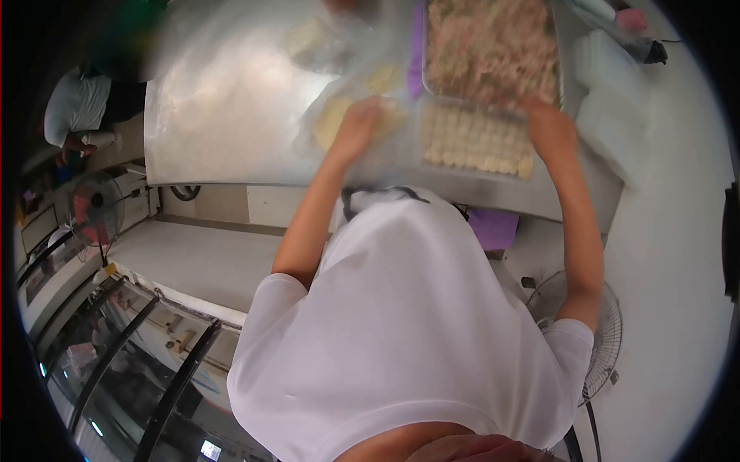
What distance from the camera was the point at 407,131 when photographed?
483 mm

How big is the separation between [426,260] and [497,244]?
42.15 inches

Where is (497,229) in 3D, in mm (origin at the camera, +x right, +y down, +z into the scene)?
(594, -62, 1095)

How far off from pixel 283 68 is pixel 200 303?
111.7 centimetres

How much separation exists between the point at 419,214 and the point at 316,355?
252 mm

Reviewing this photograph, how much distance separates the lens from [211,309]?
90.1cm

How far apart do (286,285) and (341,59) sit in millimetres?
473

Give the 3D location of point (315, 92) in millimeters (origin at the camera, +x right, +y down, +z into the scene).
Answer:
(-144, -339, 446)

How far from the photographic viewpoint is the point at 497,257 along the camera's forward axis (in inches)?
59.93

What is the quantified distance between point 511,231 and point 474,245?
3.131 ft

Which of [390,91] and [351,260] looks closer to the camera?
[351,260]

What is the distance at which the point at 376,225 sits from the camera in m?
0.36

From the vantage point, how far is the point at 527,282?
0.97 m

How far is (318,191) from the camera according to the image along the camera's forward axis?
1.152 ft

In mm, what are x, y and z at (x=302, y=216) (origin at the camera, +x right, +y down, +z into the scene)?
(-121, -40, 357)

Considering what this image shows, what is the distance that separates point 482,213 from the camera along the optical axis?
105.7 centimetres

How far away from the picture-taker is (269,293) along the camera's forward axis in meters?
0.31

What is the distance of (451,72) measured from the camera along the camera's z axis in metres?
0.35

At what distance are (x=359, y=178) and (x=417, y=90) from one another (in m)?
0.25
